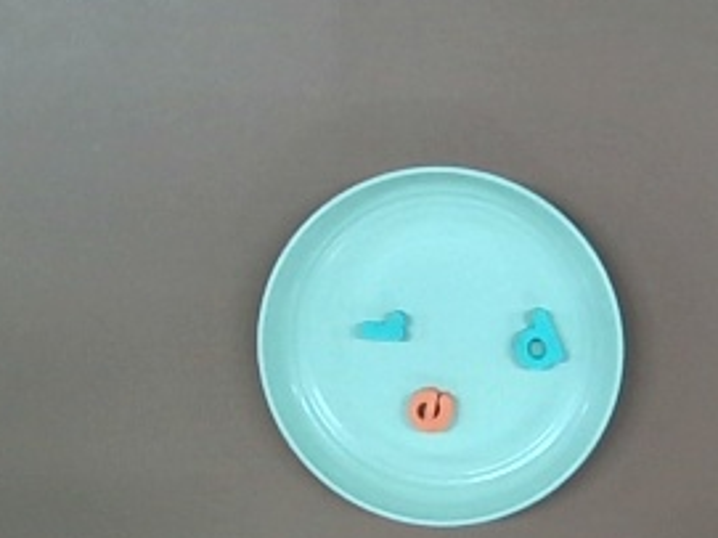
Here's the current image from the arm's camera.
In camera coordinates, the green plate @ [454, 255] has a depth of 567 millimeters.
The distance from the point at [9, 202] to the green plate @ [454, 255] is 255 millimeters.
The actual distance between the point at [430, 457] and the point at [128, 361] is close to 183 millimeters.
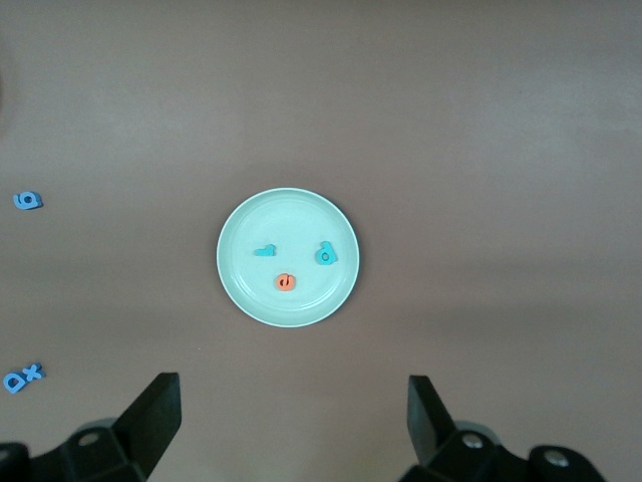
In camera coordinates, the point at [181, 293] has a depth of 579 millimeters.
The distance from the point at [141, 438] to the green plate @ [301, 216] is 441 millimeters.
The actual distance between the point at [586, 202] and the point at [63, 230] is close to 754 millimeters.
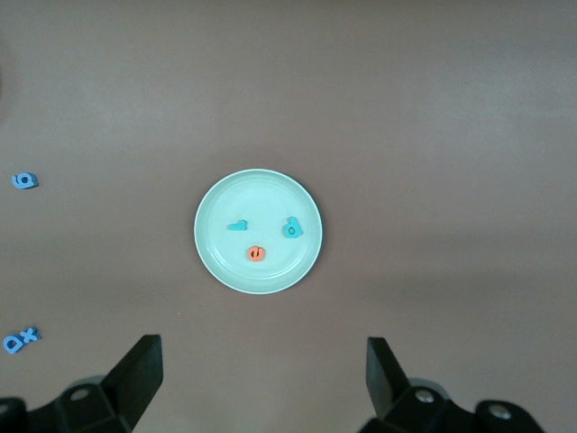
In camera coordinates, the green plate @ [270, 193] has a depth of 548 millimeters.
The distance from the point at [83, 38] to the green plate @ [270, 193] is 366 millimeters.
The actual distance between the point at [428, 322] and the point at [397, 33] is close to 460 millimeters.
